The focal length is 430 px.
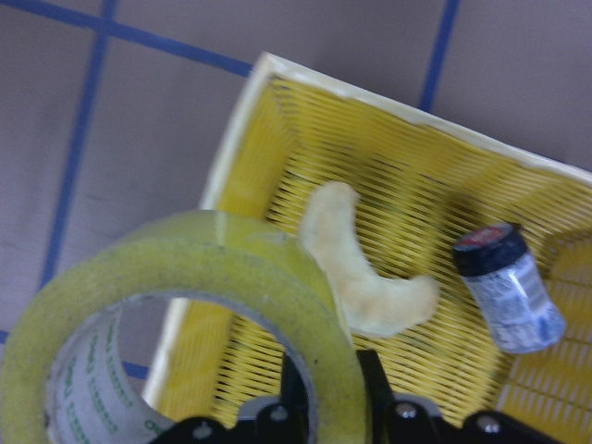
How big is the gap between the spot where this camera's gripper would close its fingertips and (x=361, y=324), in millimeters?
124

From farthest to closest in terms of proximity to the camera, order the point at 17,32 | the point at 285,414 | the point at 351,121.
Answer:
the point at 17,32, the point at 351,121, the point at 285,414

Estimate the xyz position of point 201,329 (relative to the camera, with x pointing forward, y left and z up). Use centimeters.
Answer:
(28.1, 6.3, -6.9)

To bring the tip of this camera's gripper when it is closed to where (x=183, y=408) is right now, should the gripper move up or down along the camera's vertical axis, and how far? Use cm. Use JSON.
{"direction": "down", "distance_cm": 6.7}

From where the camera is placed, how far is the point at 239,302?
11.6 centimetres

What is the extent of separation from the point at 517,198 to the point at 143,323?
0.934ft

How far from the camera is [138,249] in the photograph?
114 mm

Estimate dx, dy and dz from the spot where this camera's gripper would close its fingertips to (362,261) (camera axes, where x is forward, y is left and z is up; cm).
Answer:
(12.6, -3.1, 3.3)

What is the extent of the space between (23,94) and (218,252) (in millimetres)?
274

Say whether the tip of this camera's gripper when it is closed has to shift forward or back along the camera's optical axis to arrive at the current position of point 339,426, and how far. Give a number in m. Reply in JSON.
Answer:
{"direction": "back", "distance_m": 0.037}

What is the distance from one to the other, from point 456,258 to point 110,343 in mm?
224

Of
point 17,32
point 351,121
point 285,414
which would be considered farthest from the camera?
point 17,32

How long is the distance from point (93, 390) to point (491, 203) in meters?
0.278

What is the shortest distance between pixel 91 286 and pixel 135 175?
211mm

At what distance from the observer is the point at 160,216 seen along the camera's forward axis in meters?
0.314

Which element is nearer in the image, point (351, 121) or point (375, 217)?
point (351, 121)

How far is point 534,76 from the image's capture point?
315mm

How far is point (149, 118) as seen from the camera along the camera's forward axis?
30.7cm

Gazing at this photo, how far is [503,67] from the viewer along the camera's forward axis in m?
0.313

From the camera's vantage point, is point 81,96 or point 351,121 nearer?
point 351,121

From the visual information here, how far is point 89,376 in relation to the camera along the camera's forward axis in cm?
14.9

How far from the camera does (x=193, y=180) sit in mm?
313

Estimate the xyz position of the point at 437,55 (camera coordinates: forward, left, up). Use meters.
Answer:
(0.311, -0.102, 0.122)

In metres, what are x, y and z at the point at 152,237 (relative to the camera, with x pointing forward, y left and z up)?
(0.116, 0.039, -0.004)

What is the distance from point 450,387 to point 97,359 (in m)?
0.273

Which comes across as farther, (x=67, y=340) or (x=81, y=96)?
(x=81, y=96)

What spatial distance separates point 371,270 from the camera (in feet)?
0.947
